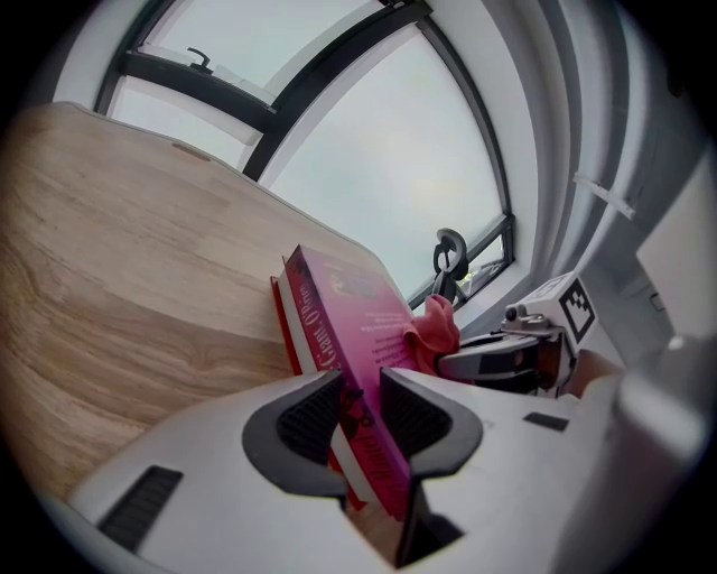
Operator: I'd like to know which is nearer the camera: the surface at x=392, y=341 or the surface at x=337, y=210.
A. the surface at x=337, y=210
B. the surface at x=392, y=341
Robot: B
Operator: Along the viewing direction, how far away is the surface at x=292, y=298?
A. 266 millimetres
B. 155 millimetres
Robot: B
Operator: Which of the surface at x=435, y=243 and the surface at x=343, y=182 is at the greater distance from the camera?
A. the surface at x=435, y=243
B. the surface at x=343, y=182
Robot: A
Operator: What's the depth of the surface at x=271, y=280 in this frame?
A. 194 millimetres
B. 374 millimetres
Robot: A
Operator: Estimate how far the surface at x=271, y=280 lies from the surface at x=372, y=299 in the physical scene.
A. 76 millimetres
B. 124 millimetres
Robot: B
